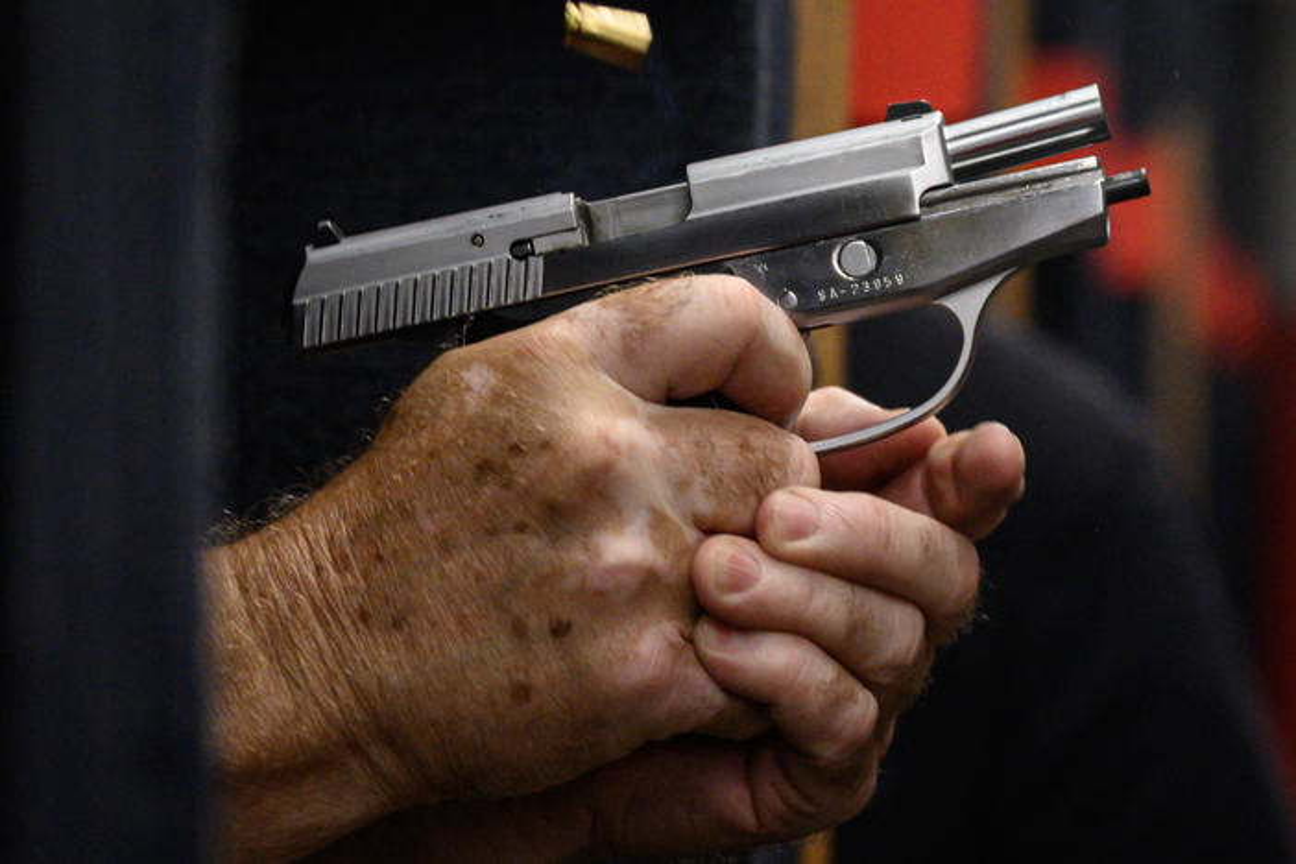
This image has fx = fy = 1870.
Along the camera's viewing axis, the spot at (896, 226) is 16 in out.
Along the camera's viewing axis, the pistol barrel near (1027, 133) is 15 in out.
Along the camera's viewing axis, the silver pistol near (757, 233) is 16 in out.
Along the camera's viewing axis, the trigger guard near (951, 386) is 16 in out.
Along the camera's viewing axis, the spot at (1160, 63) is 17 in out.
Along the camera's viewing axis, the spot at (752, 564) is 15 in out.
